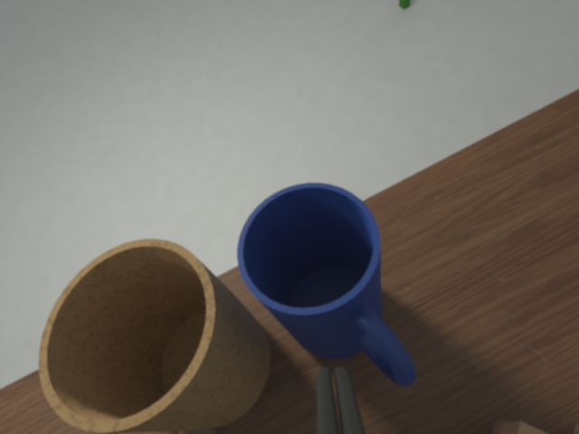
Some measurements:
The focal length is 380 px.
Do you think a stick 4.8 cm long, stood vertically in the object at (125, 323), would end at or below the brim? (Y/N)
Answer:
Y
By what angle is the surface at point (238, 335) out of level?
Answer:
89 degrees
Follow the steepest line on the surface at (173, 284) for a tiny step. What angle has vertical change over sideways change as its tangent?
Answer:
89 degrees
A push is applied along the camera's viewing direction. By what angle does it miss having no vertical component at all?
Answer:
58 degrees
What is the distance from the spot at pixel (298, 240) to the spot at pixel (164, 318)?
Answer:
11.4 cm
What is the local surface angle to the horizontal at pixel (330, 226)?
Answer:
90 degrees
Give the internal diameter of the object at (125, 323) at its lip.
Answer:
8.1 cm
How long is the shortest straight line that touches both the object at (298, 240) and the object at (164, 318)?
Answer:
1.5 cm
